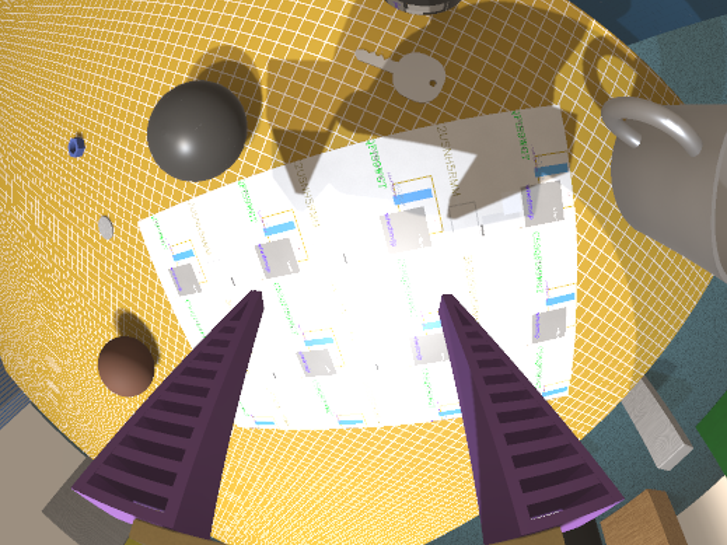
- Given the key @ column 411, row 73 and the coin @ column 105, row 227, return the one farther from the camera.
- The farther one is the coin.
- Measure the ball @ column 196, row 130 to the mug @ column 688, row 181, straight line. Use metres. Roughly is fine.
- Just about 0.22 metres.
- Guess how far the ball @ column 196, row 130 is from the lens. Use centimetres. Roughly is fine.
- I'd estimate 13 centimetres.
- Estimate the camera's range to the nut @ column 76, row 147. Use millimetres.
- I'd estimate 186 millimetres.
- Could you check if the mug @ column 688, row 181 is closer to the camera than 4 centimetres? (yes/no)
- No.
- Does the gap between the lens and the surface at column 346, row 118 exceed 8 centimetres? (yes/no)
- Yes.
